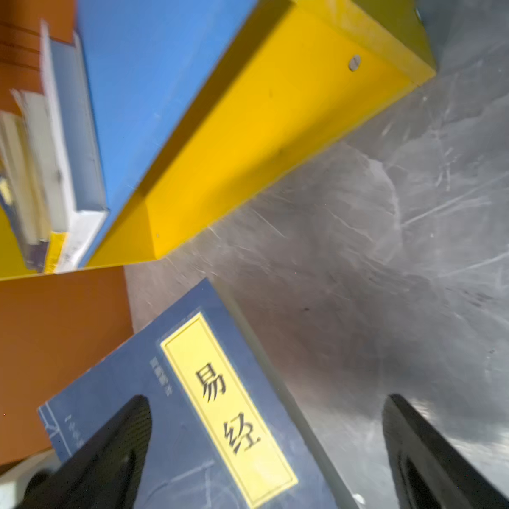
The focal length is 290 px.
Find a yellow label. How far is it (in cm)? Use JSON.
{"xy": [253, 457], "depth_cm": 14.0}
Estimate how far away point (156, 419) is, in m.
0.159
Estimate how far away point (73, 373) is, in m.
0.707
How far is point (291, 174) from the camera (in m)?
0.277
